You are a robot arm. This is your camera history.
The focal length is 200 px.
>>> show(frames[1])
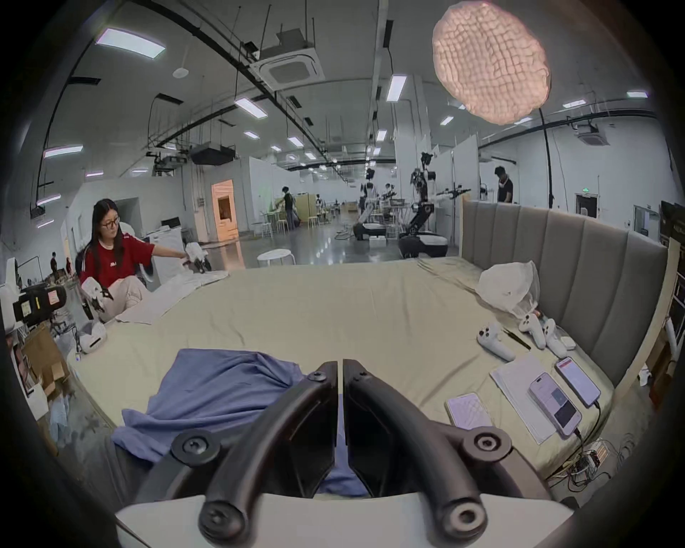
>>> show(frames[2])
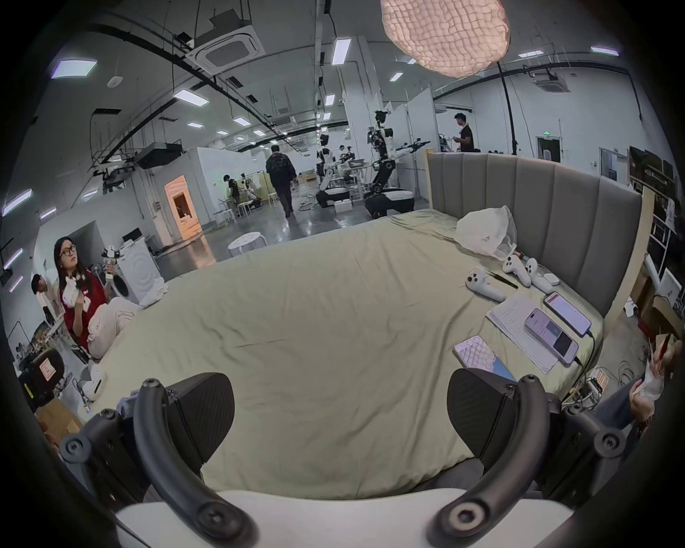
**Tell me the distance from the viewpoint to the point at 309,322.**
Approximately 0.530 m

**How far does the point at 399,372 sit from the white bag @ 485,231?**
Approximately 0.603 m

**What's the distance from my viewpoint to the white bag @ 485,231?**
Approximately 0.620 m

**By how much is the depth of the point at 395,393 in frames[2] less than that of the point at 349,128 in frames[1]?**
6.246 m

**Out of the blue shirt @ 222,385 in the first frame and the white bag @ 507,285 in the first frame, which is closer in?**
The blue shirt

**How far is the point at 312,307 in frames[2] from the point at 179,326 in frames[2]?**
Approximately 0.561 m

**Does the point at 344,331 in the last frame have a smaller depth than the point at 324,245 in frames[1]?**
Yep

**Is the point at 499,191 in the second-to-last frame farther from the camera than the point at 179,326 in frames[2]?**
Yep

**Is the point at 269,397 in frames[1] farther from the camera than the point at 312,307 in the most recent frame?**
Nope

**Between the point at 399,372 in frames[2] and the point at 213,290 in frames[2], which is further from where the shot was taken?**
The point at 213,290 in frames[2]

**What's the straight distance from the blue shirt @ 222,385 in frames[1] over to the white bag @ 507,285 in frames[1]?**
Approximately 0.906 m

